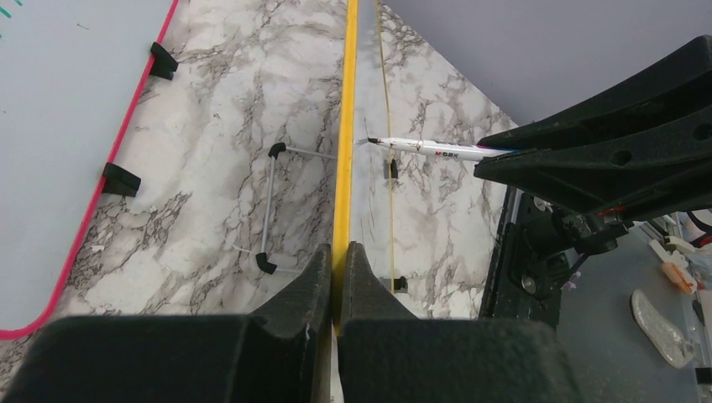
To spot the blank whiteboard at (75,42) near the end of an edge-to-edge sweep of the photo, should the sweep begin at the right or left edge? Right
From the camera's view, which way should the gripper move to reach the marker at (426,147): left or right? Right
